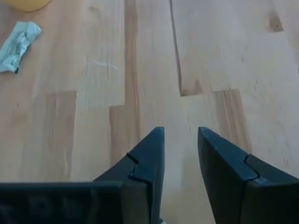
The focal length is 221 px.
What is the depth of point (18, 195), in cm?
3.4
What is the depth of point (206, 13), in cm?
19.1
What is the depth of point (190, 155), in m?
0.151
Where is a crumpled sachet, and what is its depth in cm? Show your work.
Pixel: (14, 45)
Edge pixels: (1, 72), (32, 21)
Apparent size = sqrt((32 - 1)^2 + (72 - 21)^2) = 60 px
True size ≈ 5.7 cm
Distance = focal length * true size / apparent size = 221 * 5.7 / 60 = 21.0 cm
